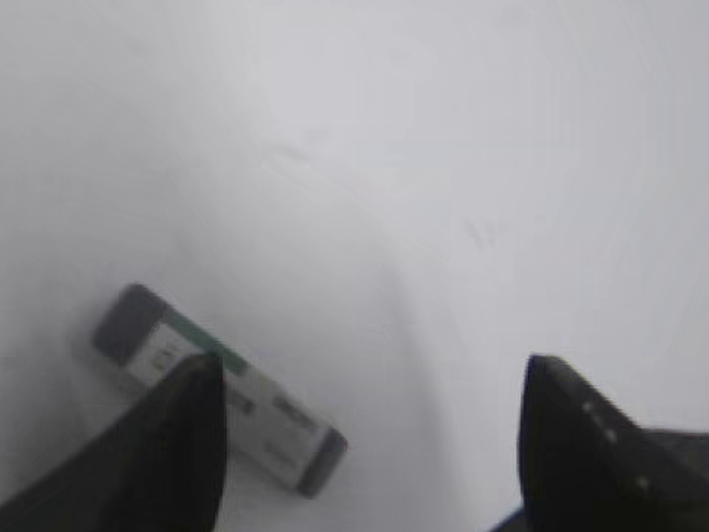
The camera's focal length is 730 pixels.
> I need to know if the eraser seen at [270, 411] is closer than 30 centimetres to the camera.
yes
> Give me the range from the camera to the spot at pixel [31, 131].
around 14.2 centimetres
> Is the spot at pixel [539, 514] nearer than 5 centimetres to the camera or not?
no
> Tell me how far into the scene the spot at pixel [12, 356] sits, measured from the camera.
around 14.0 centimetres
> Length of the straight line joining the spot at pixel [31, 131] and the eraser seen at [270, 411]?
around 7.5 centimetres
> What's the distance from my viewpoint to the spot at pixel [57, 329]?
around 14.4 centimetres
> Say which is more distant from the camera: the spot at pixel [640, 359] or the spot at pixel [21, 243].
the spot at pixel [640, 359]
